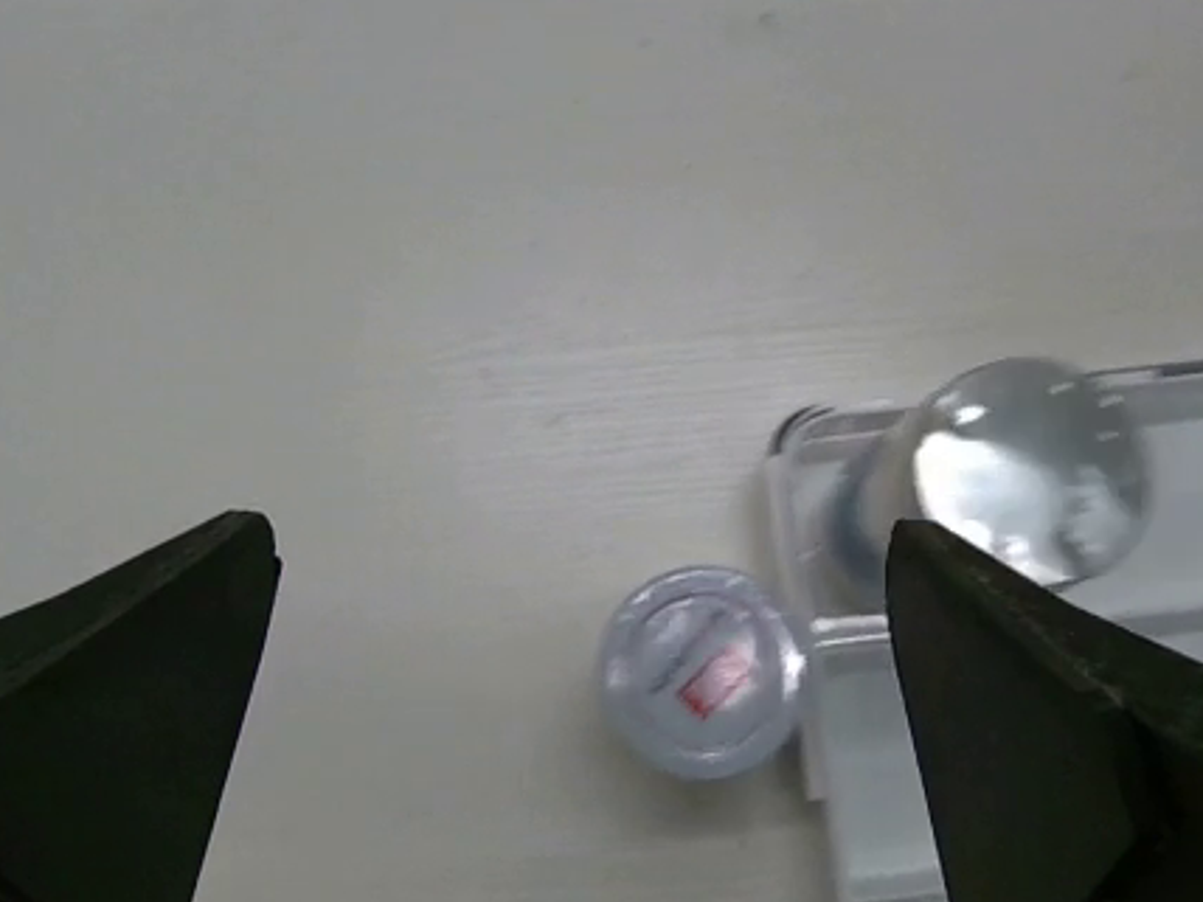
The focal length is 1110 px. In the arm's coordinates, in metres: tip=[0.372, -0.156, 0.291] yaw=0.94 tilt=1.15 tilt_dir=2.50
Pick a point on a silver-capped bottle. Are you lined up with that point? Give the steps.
Silver-capped bottle: pixel (1027, 470)
Going straight down, the gripper lands at: (587, 657)
Offset right in the image ≈ 0.106 m
Offset up in the image ≈ 0.034 m
Image right, in the arm's axes = (cos(yaw), sin(yaw)) = (cos(0.94), sin(0.94)) = (0.590, 0.808)
Image up, in the arm's axes = (-sin(yaw), cos(yaw)) = (-0.808, 0.590)
Move = offset right × image right + offset up × image up = 0.106 × (0.590, 0.808) + 0.034 × (-0.808, 0.590) = (0.035, 0.106) m
Target = tip + move = (0.372, -0.156) + (0.035, 0.106) = (0.407, -0.050) m
Length of the move = √(0.035² + 0.106²) = 0.112 m
Lined up (within 0.02 m)? 0.112 ≥ 0.02, so no
